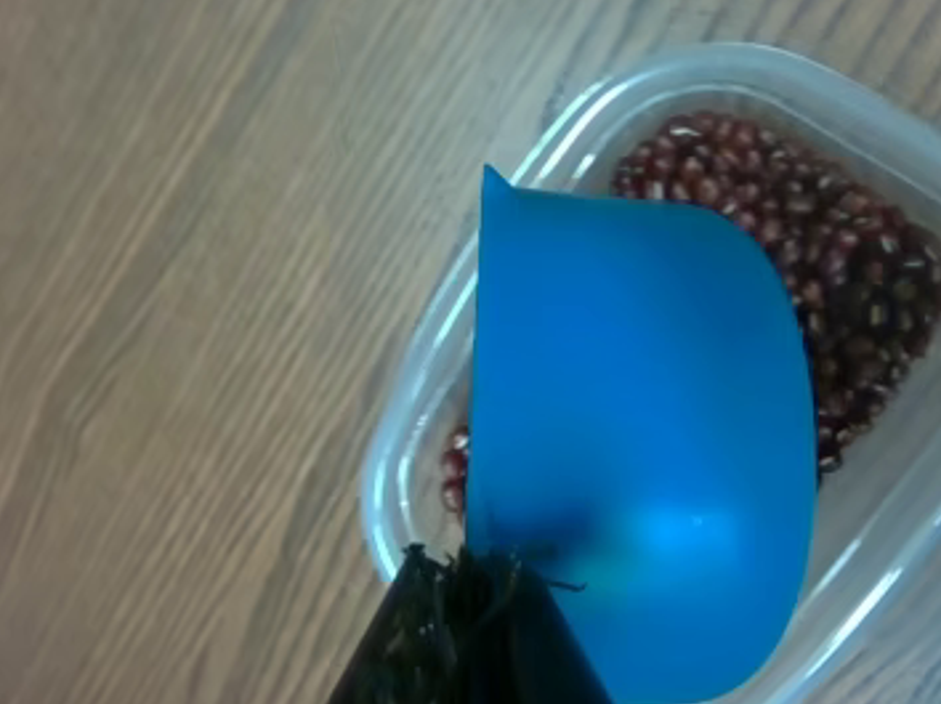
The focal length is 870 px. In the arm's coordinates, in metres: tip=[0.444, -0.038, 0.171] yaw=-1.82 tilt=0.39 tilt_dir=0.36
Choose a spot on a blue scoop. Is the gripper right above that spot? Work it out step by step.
Blue scoop: at (644, 479)
Where the gripper would land: (625, 341)
Offset right in the picture: about 0.015 m
Offset up in the picture: about 0.012 m (measured in the arm's xy plane; from this camera angle, the point appears below the landing spot)
Picture right, in the arm's axes = (cos(yaw), sin(yaw)) = (cos(-1.82), sin(-1.82)) = (-0.247, -0.969)
Picture up, in the arm's axes = (-sin(yaw), cos(yaw)) = (0.969, -0.247)
Move = offset right * picture right + offset up * picture up = 0.015 * (-0.247, -0.969) + 0.012 * (0.969, -0.247) = (0.008, -0.017) m
Target = tip + move = (0.444, -0.038) + (0.008, -0.017) = (0.452, -0.055) m
Length of the move = sqrt(0.008^2 + (-0.017)^2) = 0.019 m
Lined up (within 0.02 m)? 0.019 < 0.02, so yes
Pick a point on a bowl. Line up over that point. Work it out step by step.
Bowl: at (910, 479)
Where the gripper would land: (625, 341)
Offset right in the picture: about 0.069 m
Offset up in the picture: about -0.017 m
Picture right, in the arm's axes = (cos(yaw), sin(yaw)) = (cos(-1.82), sin(-1.82)) = (-0.247, -0.969)
Picture up, in the arm's axes = (-sin(yaw), cos(yaw)) = (0.969, -0.247)
Move = offset right * picture right + offset up * picture up = 0.069 * (-0.247, -0.969) + (-0.017) * (0.969, -0.247) = (-0.034, -0.063) m
Target = tip + move = (0.444, -0.038) + (-0.034, -0.063) = (0.410, -0.101) m
Length of the move = sqrt((-0.034)^2 + (-0.063)^2) = 0.072 m
Lined up before the move (within 0.02 m)? 0.072 >= 0.02, so no
